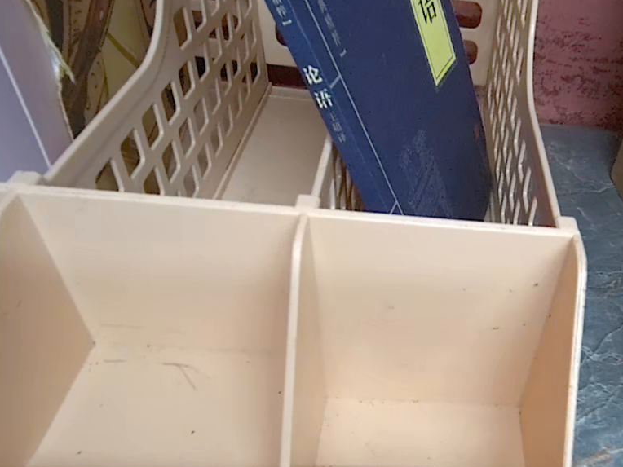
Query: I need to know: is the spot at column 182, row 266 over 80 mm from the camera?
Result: Yep
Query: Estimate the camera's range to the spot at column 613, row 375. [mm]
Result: 224 mm
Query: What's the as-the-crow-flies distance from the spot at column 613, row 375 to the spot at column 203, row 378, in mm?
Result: 174 mm
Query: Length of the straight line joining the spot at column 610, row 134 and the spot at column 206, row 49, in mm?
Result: 280 mm
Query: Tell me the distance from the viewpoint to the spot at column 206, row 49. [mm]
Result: 316 mm
